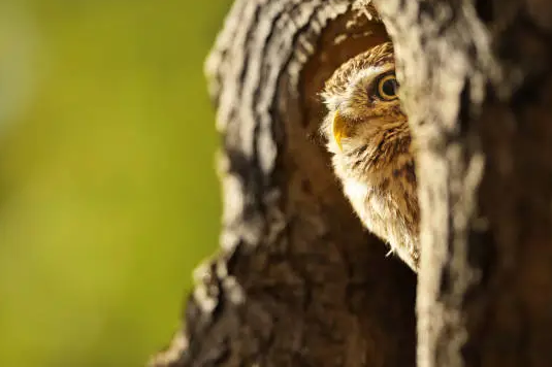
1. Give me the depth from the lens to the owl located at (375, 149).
Its depth is about 42.3 centimetres.
